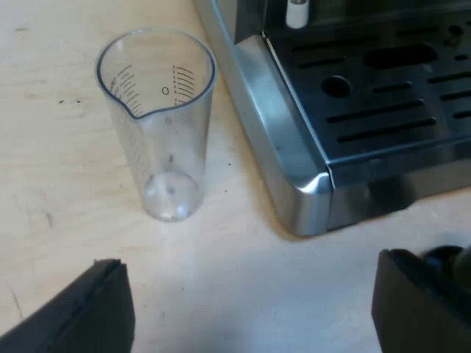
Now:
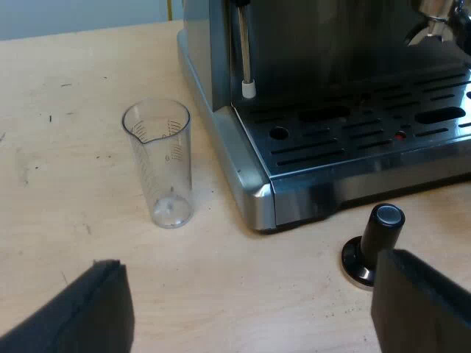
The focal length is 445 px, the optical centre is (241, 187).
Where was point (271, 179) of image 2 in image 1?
[330, 167]
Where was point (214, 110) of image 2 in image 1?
[236, 42]
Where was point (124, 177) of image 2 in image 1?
[101, 136]
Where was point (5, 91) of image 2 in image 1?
out of view
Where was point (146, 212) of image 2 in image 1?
[133, 195]
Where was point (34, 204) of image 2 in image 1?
out of view
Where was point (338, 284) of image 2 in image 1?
hidden
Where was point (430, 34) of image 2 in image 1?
out of view
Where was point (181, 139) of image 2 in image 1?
[199, 108]
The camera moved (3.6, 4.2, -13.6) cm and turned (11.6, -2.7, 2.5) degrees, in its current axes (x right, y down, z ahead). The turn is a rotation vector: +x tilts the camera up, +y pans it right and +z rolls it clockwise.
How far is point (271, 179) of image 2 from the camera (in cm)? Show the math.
Match in image 1: (330, 167)
Lens distortion: small
With the camera's turn undone = (330, 167) rotated by (-11.6, 2.7, -2.5) degrees = (354, 254)
Parallax in x = 354 − 271 = 83 px
Pixels from centre = 354 − 241 = 113 px
Depth = (focal length × move right − pixels from centre × move ahead) ÷ parallax = (445 × 3.6 − 113 × (-13.6)) ÷ 83 = (1602 − (-1536.8)) ÷ 83 = 3138.8 ÷ 83 = 37.8 cm
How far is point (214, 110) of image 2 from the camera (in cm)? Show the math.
Match in image 1: (236, 42)
Lens distortion: small
With the camera's turn undone = (236, 42) rotated by (-11.6, 2.7, -2.5) degrees = (253, 137)
Parallax in x = 253 − 214 = 39 px
Pixels from centre = 253 − 241 = 12 px
Depth = (focal length × move right − pixels from centre × move ahead) ÷ parallax = (445 × 3.6 − 12 × (-13.6)) ÷ 39 = (1602 − (-163.2)) ÷ 39 = 1765.2 ÷ 39 = 45.3 cm
